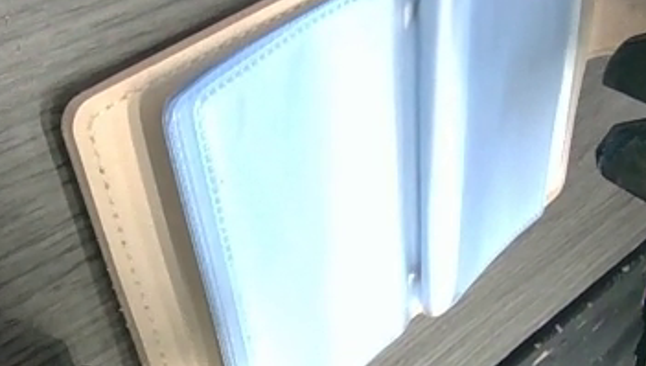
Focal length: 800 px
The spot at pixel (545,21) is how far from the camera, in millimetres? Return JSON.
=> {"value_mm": 213}
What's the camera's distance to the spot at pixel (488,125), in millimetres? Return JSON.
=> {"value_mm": 206}
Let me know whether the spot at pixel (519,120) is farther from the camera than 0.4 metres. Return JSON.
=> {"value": false}
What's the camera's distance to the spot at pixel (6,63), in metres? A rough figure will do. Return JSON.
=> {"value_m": 0.11}
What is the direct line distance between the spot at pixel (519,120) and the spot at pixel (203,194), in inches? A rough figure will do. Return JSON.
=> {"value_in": 4}
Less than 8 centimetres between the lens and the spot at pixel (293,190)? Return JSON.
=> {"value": false}
